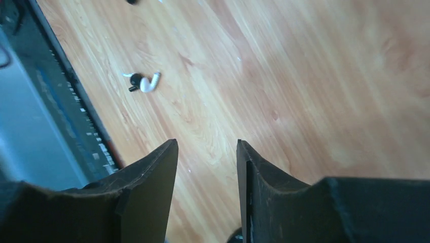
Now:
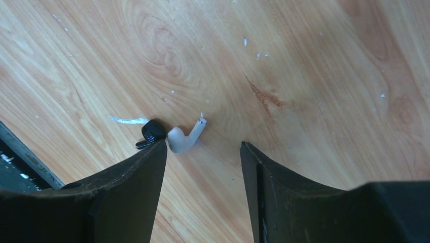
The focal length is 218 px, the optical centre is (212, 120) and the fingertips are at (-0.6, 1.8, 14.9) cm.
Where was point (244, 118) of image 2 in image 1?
[176, 73]
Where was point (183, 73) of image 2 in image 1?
[150, 46]
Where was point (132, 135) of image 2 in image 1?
[129, 83]
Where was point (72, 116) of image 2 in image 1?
[105, 72]
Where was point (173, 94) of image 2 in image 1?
[145, 59]
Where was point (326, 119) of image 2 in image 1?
[214, 74]
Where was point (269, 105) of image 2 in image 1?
[187, 65]
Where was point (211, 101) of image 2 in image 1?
[161, 62]
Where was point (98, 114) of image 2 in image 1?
[115, 71]
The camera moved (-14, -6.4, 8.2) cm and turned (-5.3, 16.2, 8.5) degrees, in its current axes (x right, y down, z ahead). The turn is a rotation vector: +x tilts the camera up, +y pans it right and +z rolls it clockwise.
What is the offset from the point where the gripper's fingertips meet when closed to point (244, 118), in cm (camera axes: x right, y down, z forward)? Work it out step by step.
In image 1: (176, 73)
Lens distortion: small
With the camera's turn undone = (176, 73) rotated by (5.3, -16.2, -8.5) degrees = (97, 57)
Shift in x = 97 - 244 = -147 px
Pixels from centre = 97 - 212 = -115 px
Depth = (focal length * move right - pixels from centre * move ahead) / shift = (218 * (-14) - (-115) * 8.2) / (-147) = (-3052 - (-943)) / (-147) = -2109 / (-147) = 14.3 cm
Right of the camera = (x - centre x) * depth / focal length = (244 - 212) * 14.3 / 218 = 2.1 cm
Down from the camera = (y - centre y) * depth / focal length = (118 - 120) * 14.3 / 218 = -0.1 cm
From the fingertips = (right, down, depth) - fingertips = (2.1, -0.1, 14.3) - (-0.6, 1.8, 14.9) = (2.7, -1.9, -0.6) cm
If I closed now, would that point be between the fingertips? maybe
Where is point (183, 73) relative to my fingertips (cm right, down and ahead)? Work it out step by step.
In image 1: (150, 46)
Lens distortion: small
With the camera's turn undone = (150, 46) rotated by (5.3, -16.2, -8.5) degrees = (57, 27)
Shift in x = 57 - 183 = -126 px
Pixels from centre = 57 - 212 = -155 px
Depth = (focal length * move right - pixels from centre * move ahead) / shift = (218 * (-14) - (-155) * 8.2) / (-126) = (-3052 - (-1271)) / (-126) = -1781 / (-126) = 14.1 cm
Right of the camera = (x - centre x) * depth / focal length = (183 - 212) * 14.1 / 218 = -1.9 cm
Down from the camera = (y - centre y) * depth / focal length = (73 - 120) * 14.1 / 218 = -3.0 cm
From the fingertips = (right, down, depth) - fingertips = (-1.9, -3.0, 14.1) - (-0.6, 1.8, 14.9) = (-1.3, -4.8, -0.8) cm
If I closed now, would that point be between the fingertips? no
